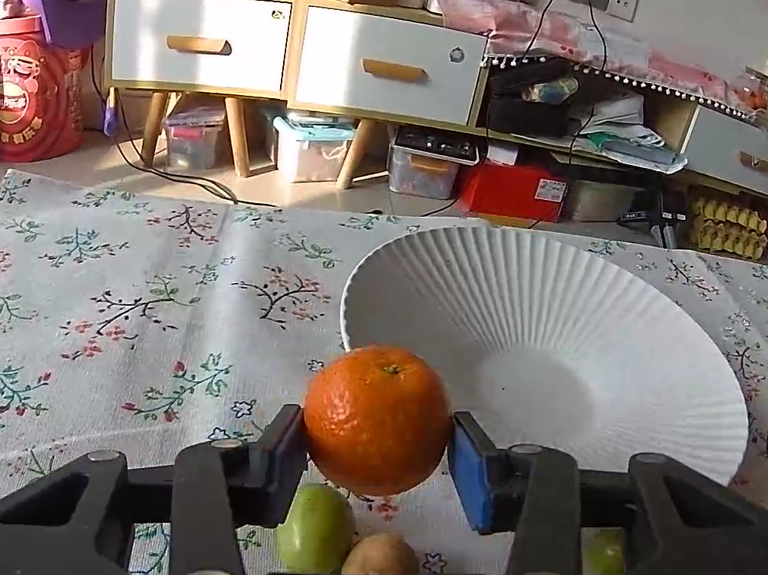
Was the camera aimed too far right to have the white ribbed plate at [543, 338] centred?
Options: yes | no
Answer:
no
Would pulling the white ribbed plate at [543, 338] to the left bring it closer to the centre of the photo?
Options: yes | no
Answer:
yes
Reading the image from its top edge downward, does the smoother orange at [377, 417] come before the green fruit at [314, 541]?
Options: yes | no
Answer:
yes
